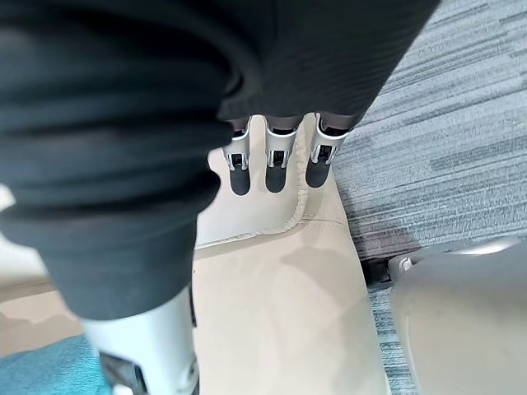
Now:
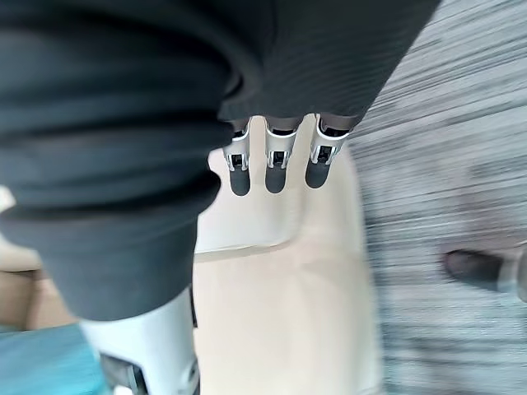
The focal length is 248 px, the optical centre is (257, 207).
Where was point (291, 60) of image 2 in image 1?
on the gripper
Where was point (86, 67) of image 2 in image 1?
on the gripper
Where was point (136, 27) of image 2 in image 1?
on the gripper
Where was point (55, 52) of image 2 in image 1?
on the gripper
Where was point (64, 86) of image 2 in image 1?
on the gripper
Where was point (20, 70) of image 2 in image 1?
on the gripper
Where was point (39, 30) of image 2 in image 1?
on the gripper
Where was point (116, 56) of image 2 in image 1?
on the gripper
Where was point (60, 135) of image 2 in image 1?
on the gripper
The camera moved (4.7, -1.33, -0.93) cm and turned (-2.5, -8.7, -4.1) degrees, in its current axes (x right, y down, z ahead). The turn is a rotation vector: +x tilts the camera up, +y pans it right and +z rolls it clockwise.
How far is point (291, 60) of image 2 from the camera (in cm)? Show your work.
Same point in image 1: it moves with the camera, so can't triangulate
Estimated depth ≈ 6.0 cm
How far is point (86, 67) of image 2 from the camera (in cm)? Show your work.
Same point in image 1: it moves with the camera, so can't triangulate
Estimated depth ≈ 3.9 cm
